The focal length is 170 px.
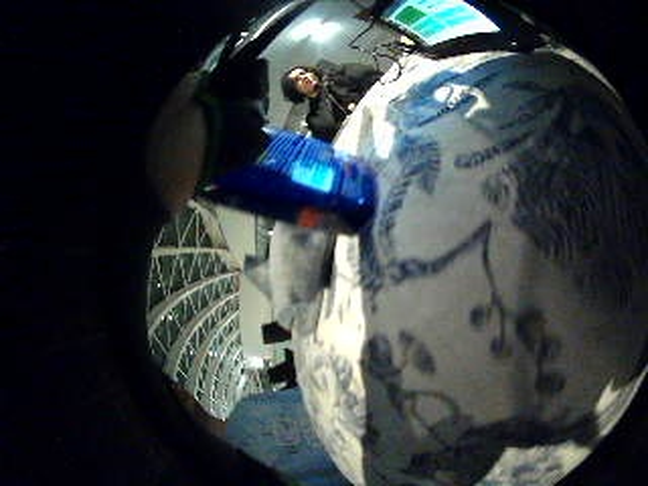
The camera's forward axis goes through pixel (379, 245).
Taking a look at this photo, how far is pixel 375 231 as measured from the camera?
0.11m

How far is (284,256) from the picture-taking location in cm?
14.7

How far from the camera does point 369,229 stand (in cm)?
11.8
